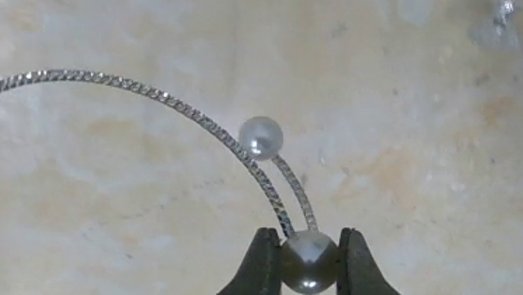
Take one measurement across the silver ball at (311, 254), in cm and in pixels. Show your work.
Real span ≈ 1.4 cm
Edges: (311, 231), (311, 294)
Span in the image = 294 − 231 = 63 px
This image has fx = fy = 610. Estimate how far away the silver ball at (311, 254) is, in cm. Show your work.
Depth = focal length × real span / span in the image = 610 × 1.4 / 63 = 13.6 cm
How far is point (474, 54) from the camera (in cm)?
23.7
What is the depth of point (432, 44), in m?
0.235
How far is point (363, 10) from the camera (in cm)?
22.9
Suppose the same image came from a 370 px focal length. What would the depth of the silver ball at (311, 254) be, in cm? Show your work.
Depth = focal length × real span / span in the image = 370 × 1.4 / 63 = 8.2 cm
